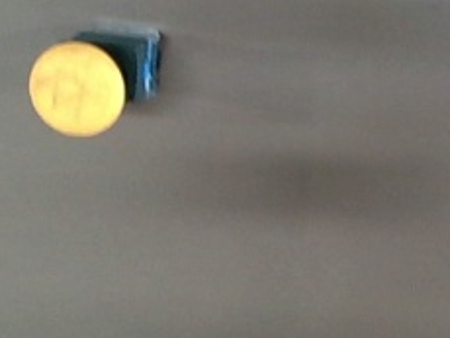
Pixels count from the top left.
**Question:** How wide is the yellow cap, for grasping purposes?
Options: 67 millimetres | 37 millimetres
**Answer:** 37 millimetres

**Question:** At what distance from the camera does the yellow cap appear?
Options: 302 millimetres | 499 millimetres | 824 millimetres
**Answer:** 302 millimetres

